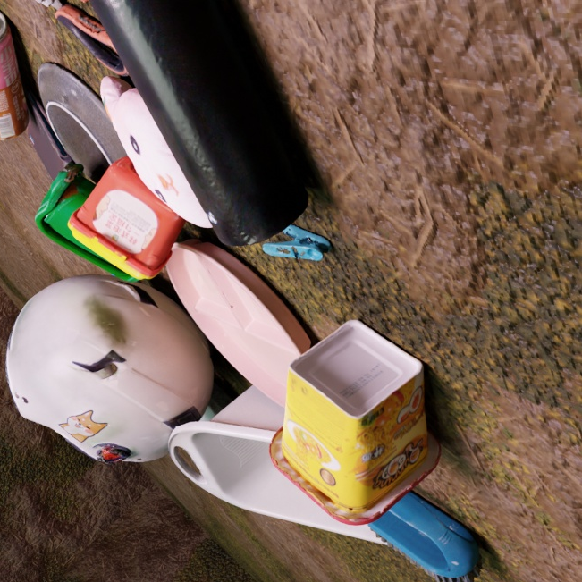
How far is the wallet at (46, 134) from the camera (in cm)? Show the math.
Endpoints: (26, 93), (66, 165)
True size ≈ 9.7 cm
Size in the image = √((66 - 26)² + (165 - 93)²) = 82 px
Focal length ≈ 820 px
Distance = focal length · true size / size in the image = 820 · 9.7 / 82 = 97.0 cm
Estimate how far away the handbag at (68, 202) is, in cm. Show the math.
Endpoints: (70, 161), (125, 280)
True size ≈ 13.3 cm
Size in the image = √((125 - 70)² + (280 - 161)²) = 131 px
Distance = focal length · true size / size in the image = 820 · 13.3 / 131 = 83.3 cm
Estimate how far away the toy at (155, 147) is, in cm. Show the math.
Endpoints: (107, 76), (189, 223)
True size ≈ 13.3 cm
Size in the image = √((189 - 107)² + (223 - 76)²) = 168 px
Distance = focal length · true size / size in the image = 820 · 13.3 / 168 = 64.9 cm
